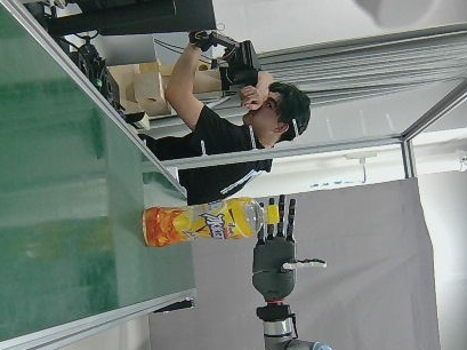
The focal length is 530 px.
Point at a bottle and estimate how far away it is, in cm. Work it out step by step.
Pixel: (231, 219)
Opposite edges: (209, 204), (212, 238)
Size in the image = √((212 − 209)² + (238 − 204)²) = 34 px
Physical size ≈ 5.8 cm
Depth = focal length × physical size ÷ size in the image = 530 × 5.8 ÷ 34 = 90.4 cm
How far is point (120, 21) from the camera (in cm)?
117.0
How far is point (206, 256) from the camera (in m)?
1.71
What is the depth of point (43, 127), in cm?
46.0
